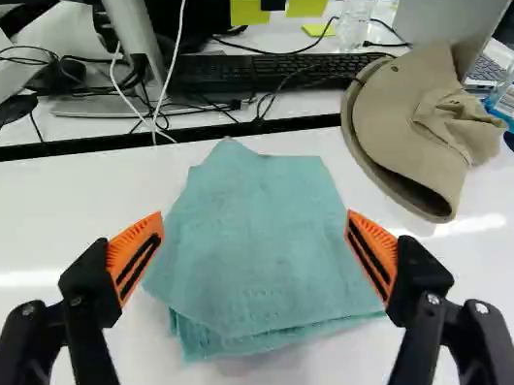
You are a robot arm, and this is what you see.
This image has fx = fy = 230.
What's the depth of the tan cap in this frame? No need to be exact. 0.32 m
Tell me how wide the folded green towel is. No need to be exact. 0.21 m
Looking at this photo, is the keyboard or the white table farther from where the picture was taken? The keyboard
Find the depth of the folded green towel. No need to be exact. 0.21 m
